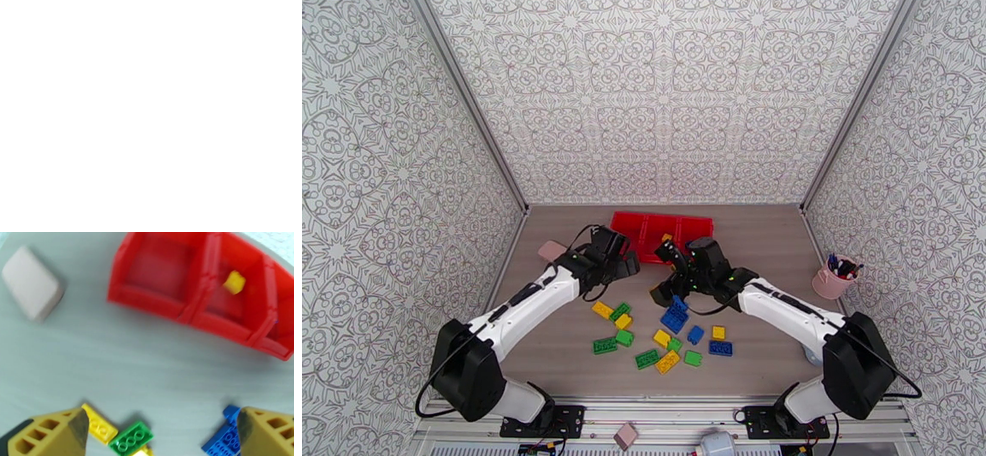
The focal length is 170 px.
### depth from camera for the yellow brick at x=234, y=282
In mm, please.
270mm

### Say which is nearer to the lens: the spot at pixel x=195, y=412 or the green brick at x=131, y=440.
the green brick at x=131, y=440

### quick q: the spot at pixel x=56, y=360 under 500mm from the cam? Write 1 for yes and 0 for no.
1

